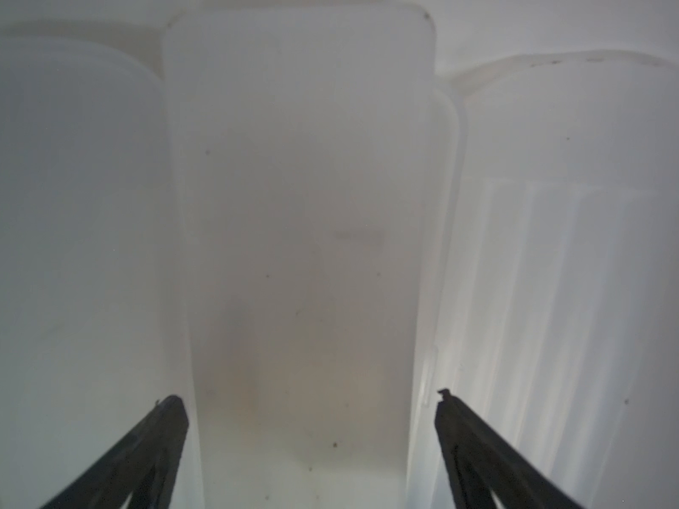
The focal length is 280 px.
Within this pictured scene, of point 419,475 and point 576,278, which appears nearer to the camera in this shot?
point 576,278

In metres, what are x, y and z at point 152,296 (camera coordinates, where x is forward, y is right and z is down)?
(0.100, -0.069, 0.015)

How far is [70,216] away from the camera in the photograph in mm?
84

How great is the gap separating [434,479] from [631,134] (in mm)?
155

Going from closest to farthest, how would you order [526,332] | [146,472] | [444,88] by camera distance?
[146,472] → [444,88] → [526,332]

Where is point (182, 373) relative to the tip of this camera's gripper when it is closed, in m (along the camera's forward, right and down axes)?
(0.012, -0.054, -0.006)

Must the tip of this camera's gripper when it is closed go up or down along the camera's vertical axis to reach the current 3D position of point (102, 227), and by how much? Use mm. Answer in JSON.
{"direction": "up", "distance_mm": 58}

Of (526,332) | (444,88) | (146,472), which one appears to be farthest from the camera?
(526,332)

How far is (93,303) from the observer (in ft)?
0.303

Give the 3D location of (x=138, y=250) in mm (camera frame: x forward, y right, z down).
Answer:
(94, -70, -1)

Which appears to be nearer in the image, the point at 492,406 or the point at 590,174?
the point at 590,174

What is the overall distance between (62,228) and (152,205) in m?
0.028

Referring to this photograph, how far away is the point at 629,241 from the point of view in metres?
0.118

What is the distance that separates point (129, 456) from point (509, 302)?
0.135 m

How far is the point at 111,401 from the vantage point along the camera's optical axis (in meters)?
0.102

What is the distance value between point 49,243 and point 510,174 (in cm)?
16.0

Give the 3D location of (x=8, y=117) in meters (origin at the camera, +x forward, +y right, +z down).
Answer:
(0.074, -0.096, -0.037)

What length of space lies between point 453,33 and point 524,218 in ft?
0.219

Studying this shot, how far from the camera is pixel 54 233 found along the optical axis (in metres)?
0.084

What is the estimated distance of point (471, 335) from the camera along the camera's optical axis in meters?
0.125

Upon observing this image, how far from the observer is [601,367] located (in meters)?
0.128

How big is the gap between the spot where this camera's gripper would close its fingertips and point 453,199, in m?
0.086

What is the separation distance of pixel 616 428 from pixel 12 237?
0.802ft

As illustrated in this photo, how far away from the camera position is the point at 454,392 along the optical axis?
0.131 m

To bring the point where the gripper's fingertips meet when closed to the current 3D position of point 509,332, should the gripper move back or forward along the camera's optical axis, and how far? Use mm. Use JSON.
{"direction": "forward", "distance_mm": 31}

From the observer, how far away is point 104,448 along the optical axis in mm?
104
